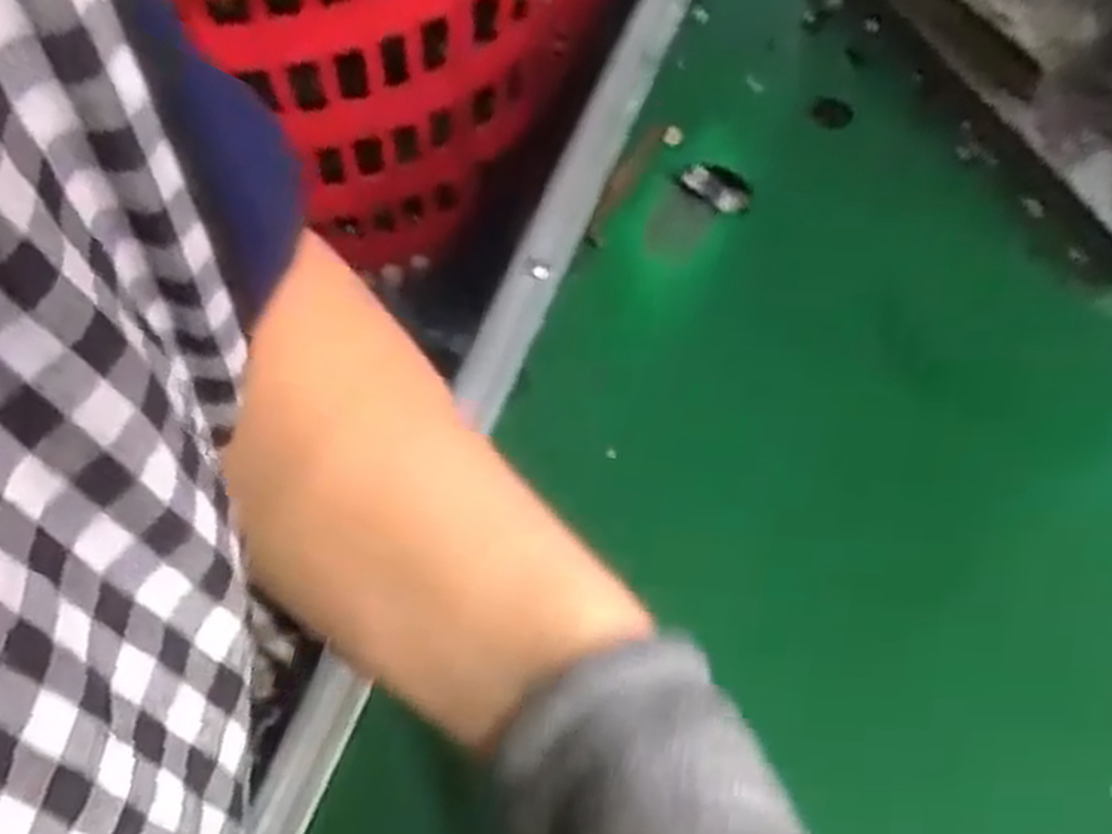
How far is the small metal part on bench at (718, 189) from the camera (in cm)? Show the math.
Endpoints: (683, 168), (747, 210)
Actual size ≈ 2.9 cm
Apparent size = sqrt((747 - 683)^2 + (210 - 168)^2) = 77 px
Focal length ≈ 1140 px
Depth = focal length * actual size / apparent size = 1140 * 2.9 / 77 = 42.9 cm
